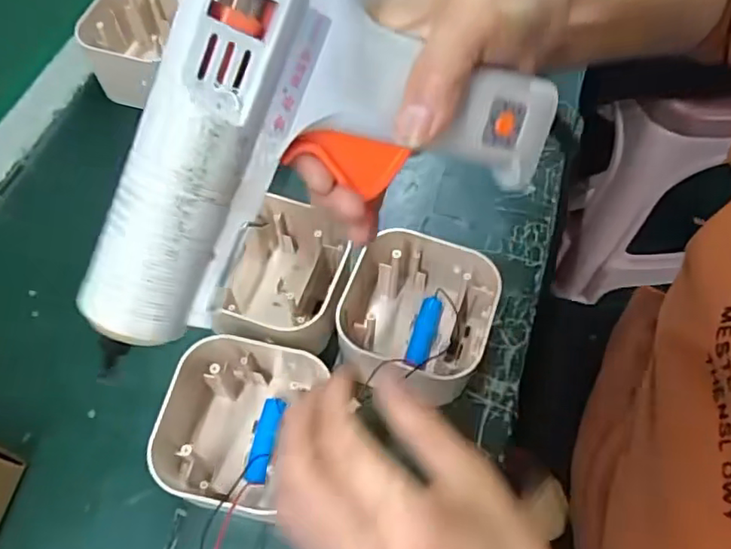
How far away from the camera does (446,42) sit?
0.221 meters

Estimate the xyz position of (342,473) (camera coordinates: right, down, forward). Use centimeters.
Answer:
(-0.8, 7.2, 21.7)

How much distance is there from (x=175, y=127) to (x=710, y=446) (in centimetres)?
25.3

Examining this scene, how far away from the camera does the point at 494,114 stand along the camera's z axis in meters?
0.255

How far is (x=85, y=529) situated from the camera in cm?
34.5

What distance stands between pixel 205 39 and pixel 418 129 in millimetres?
81

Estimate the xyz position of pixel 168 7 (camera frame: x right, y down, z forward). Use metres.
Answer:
(-0.167, -0.226, 0.503)

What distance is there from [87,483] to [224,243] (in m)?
0.221

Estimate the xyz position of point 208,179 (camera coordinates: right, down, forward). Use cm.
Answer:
(-5.4, -3.3, 20.6)

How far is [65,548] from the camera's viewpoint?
34.0 centimetres

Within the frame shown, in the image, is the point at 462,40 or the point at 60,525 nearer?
the point at 462,40

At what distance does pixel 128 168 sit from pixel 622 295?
1088mm

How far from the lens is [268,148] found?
21.7cm

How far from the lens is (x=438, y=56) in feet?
0.723

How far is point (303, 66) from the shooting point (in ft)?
0.696

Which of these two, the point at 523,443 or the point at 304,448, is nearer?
the point at 304,448

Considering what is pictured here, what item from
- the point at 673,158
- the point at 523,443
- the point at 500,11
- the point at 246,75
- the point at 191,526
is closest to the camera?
the point at 246,75

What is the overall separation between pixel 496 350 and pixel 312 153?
224mm

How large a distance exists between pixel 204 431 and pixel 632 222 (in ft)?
2.849

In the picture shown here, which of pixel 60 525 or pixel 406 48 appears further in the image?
pixel 60 525

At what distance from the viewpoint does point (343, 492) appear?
215 millimetres

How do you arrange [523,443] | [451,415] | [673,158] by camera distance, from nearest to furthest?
[451,415] < [523,443] < [673,158]

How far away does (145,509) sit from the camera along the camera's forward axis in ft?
1.148
